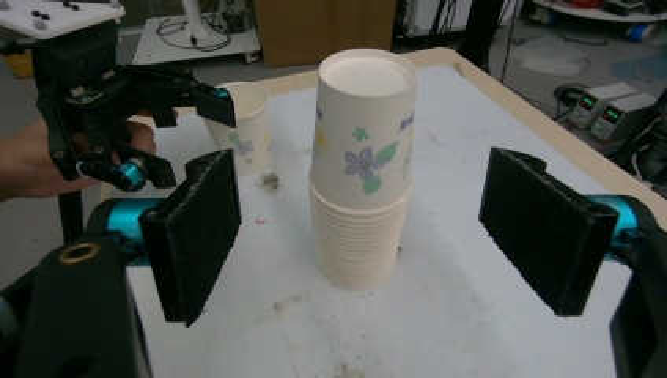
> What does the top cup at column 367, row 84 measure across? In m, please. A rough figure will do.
0.06 m, roughly.
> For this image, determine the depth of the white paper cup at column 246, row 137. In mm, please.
It's about 346 mm away.
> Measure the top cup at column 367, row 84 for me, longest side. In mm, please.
It's about 96 mm long.
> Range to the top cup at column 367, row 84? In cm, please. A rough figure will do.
Close to 18 cm.
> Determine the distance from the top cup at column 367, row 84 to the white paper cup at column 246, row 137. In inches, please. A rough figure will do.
8 in or so.
